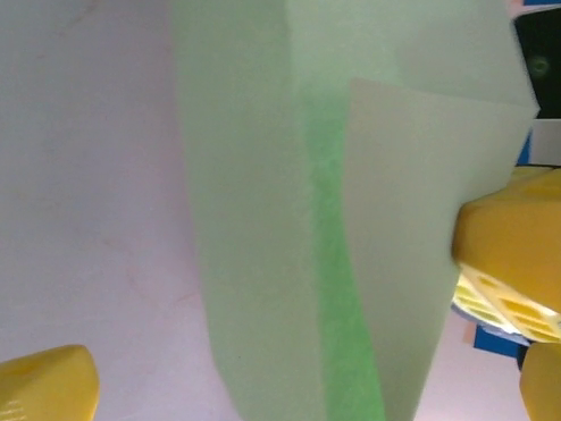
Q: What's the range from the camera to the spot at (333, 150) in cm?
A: 8.7
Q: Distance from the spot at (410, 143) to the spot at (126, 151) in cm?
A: 14.8
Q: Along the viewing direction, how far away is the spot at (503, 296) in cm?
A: 11.4
